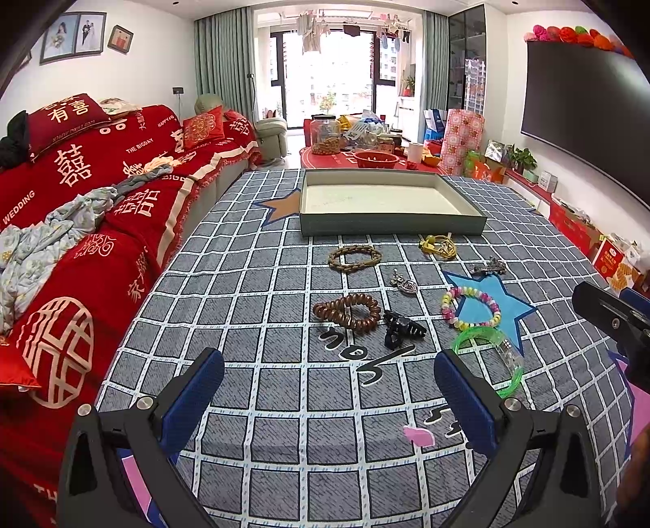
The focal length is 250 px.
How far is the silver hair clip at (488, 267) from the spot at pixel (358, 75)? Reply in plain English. The straight-line distance between the silver hair clip at (488, 267) and the spot at pixel (358, 75) is 191.7 inches.
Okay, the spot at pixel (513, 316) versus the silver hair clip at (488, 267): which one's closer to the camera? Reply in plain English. Comparing the spot at pixel (513, 316) and the silver hair clip at (488, 267), the smaller distance from the camera belongs to the spot at pixel (513, 316).
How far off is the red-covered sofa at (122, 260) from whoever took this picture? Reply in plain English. The z-distance from the camera to the red-covered sofa at (122, 260) is 23.4 inches.
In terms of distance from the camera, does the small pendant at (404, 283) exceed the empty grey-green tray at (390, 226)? No
